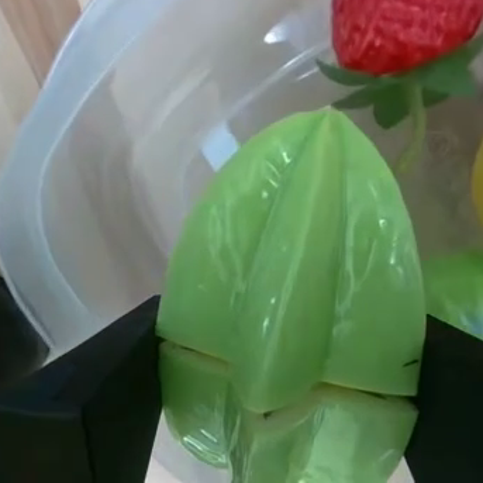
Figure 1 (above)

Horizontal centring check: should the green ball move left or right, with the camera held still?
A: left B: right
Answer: A
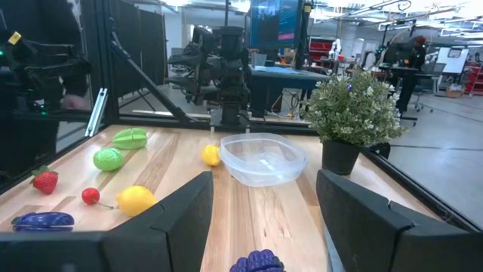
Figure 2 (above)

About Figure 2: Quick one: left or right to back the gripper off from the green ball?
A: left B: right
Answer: B
